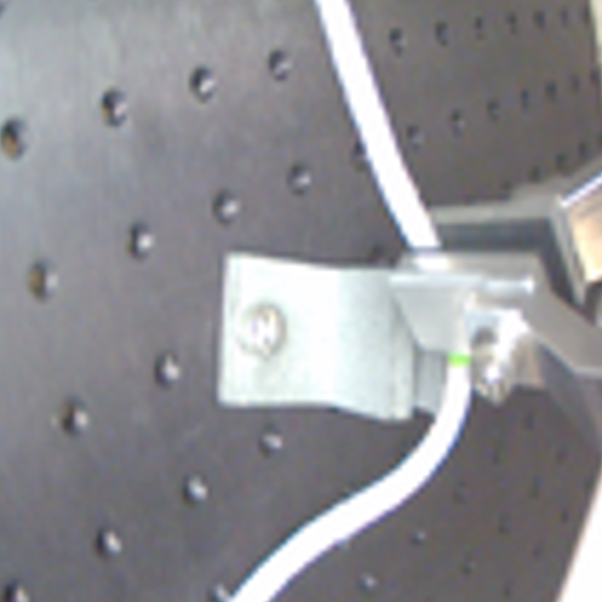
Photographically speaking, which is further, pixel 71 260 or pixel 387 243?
pixel 387 243

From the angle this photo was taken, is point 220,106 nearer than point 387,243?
Yes

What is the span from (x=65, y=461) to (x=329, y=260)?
0.275ft

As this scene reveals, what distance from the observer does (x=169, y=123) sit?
0.143m

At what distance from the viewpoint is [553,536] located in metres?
0.259

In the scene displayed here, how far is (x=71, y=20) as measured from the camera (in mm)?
127

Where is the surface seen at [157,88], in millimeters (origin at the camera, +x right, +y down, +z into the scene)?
(-35, -38, 141)

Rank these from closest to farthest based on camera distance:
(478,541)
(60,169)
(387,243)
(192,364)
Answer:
(60,169)
(192,364)
(387,243)
(478,541)

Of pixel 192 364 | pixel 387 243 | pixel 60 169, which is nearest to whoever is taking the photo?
pixel 60 169

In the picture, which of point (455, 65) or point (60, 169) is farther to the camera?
point (455, 65)

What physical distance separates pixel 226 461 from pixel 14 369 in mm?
58

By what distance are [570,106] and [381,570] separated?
17.9 centimetres

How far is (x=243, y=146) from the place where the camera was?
0.512 ft

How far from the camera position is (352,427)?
0.181 m

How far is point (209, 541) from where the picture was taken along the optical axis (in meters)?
0.153

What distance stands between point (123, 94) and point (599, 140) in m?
0.240

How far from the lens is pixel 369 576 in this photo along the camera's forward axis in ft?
0.620

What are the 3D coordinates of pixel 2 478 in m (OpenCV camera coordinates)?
(-0.065, 0.030, 0.121)

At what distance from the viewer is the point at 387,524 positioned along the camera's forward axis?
0.192m

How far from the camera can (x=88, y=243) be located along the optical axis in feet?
0.434

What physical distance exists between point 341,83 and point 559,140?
0.423 ft

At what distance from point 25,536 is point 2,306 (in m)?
0.039

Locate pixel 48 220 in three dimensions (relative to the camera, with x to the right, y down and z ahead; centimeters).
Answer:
(-5.6, -1.3, 12.6)
